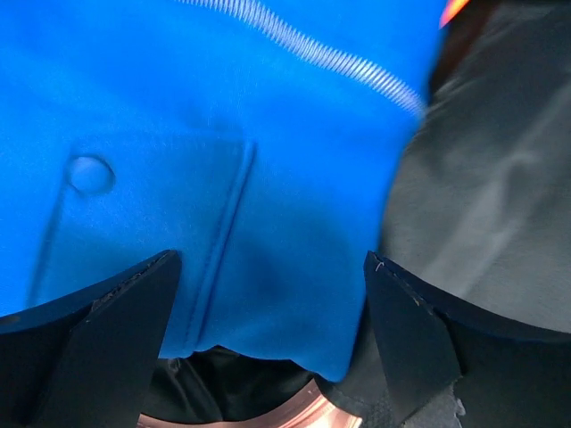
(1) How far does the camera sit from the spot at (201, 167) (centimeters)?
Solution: 15.1 cm
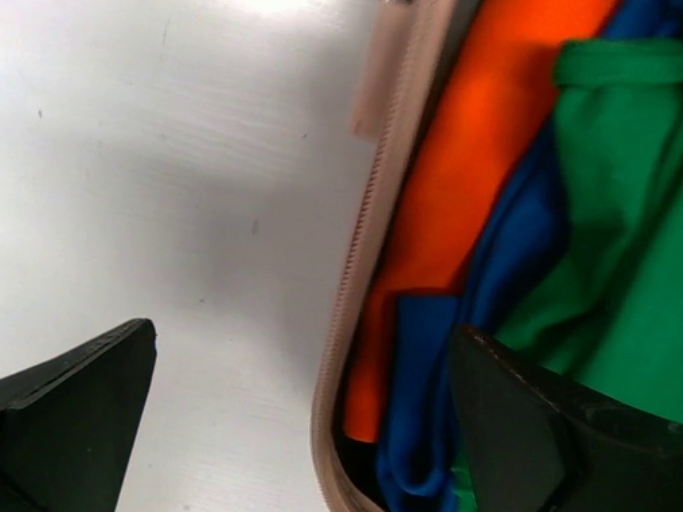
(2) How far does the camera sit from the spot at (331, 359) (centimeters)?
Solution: 17.6 cm
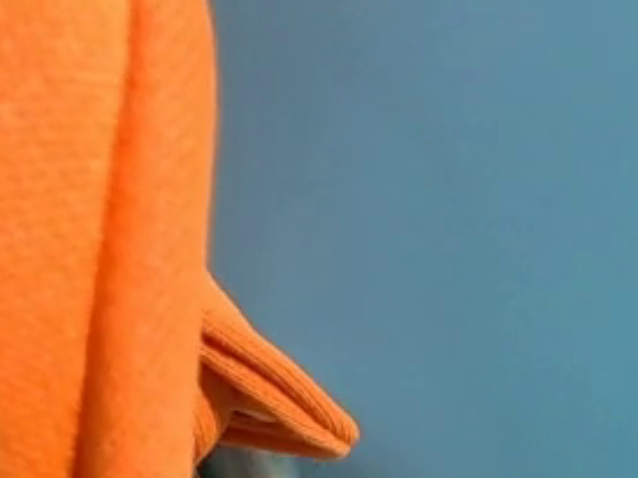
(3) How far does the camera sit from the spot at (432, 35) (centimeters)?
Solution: 25.1 cm
